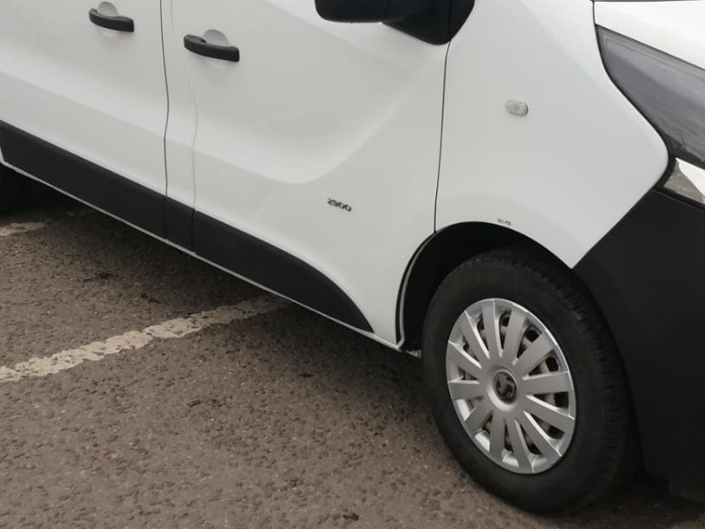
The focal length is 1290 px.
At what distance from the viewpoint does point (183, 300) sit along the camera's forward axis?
15.3 feet

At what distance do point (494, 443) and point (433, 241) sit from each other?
1.76 ft

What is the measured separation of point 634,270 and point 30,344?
2245 millimetres

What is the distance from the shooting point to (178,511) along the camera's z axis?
3339 mm

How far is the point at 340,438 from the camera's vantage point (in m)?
3.72

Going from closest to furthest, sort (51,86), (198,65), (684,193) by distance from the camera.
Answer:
(684,193) < (198,65) < (51,86)

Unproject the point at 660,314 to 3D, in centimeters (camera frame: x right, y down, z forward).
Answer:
(67, 11, 278)

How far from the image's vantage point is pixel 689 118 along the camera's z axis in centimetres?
272

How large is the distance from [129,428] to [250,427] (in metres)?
0.34

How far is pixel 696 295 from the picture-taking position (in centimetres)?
272

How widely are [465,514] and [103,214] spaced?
2.38 meters

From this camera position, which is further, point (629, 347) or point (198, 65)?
point (198, 65)

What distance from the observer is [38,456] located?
360 centimetres

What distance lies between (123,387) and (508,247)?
143cm

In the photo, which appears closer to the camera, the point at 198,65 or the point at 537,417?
the point at 537,417

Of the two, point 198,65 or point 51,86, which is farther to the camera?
point 51,86

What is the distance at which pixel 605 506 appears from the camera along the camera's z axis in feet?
11.0

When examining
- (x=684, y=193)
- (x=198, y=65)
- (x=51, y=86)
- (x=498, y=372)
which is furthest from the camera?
(x=51, y=86)

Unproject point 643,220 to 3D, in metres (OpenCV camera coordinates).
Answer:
(0.63, -0.10, 2.77)

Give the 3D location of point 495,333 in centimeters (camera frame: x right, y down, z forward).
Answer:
(35, 17, 319)

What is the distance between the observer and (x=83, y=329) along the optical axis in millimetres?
4415

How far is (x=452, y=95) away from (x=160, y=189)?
4.55 ft

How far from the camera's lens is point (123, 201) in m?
4.41
